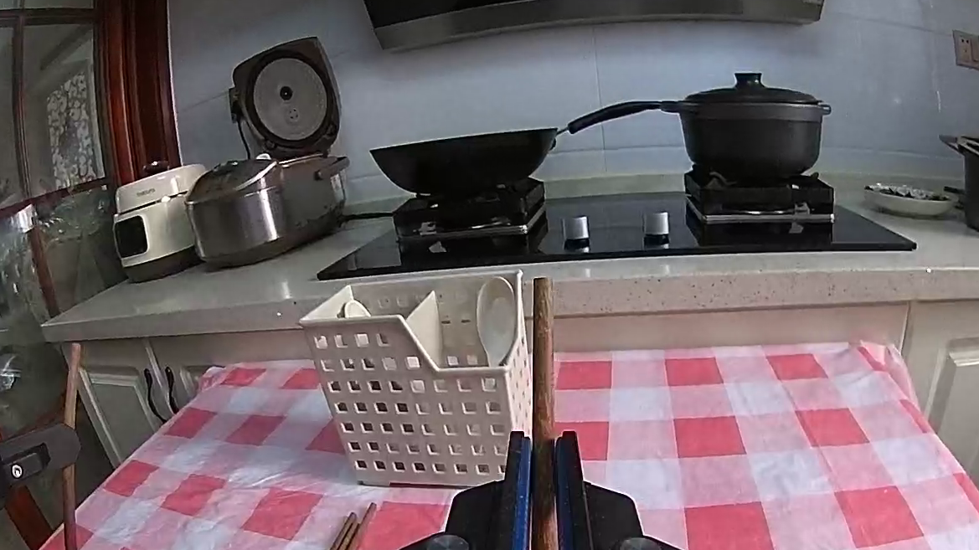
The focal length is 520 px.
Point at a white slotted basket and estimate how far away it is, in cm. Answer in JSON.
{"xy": [419, 406], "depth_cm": 36.0}
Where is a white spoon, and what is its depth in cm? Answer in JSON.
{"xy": [497, 300], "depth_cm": 39.8}
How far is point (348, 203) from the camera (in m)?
1.185
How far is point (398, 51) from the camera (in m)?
1.029
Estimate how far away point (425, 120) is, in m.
1.086
